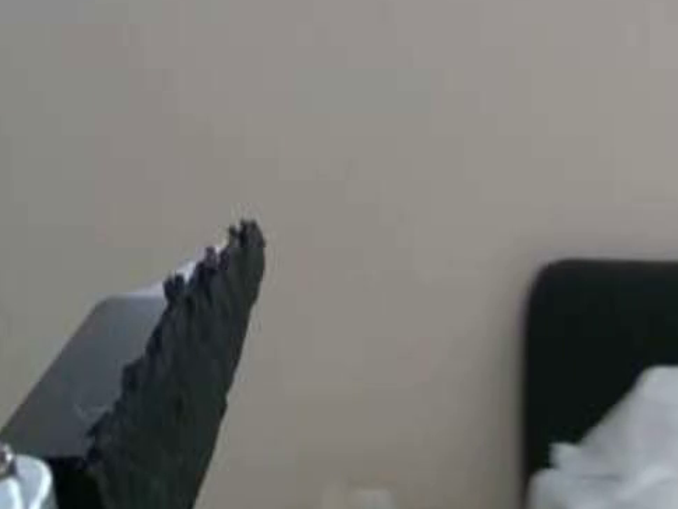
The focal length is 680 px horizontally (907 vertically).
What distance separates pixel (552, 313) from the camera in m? approx. 1.32 m
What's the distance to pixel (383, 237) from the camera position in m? approx. 1.39 m
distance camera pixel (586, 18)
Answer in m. approx. 1.36 m
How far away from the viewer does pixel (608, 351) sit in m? approx. 1.31 m
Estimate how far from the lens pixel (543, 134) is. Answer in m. approx. 1.38 m
